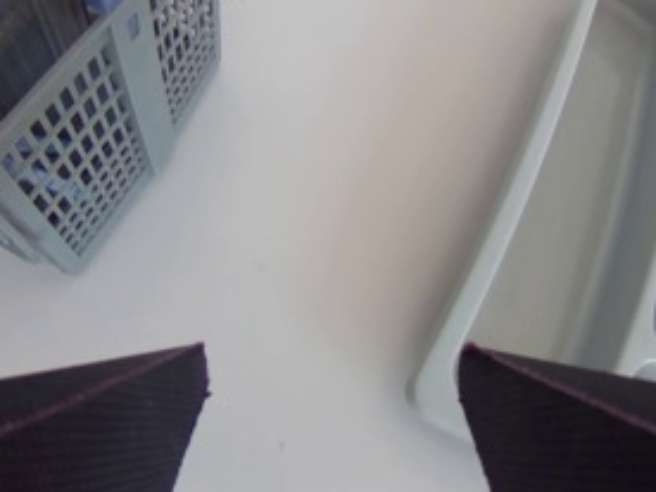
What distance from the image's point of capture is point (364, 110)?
0.942 ft

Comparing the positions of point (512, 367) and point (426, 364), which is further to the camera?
point (426, 364)

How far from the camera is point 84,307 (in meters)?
0.233

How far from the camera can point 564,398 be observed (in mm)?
72

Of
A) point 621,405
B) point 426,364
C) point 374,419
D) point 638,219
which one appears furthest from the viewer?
point 638,219

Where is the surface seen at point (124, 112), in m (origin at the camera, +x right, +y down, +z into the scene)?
(-0.079, -0.051, 0.196)

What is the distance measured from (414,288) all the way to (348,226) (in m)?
0.044

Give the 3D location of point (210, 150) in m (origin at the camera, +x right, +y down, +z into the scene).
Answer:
(-0.060, -0.048, 0.267)

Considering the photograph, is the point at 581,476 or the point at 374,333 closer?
the point at 581,476

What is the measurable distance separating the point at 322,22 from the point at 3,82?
0.630 ft

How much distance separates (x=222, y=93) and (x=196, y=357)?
0.676 feet

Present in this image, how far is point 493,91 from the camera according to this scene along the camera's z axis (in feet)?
0.996

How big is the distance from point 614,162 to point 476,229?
111 mm

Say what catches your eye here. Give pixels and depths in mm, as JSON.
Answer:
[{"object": "organizer", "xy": [600, 224], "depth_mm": 281}, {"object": "basket", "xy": [5, 32], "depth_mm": 170}]

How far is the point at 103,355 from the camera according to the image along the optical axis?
0.227 meters

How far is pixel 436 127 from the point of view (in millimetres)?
289

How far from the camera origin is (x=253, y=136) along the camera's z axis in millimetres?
273

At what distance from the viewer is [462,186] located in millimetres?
278
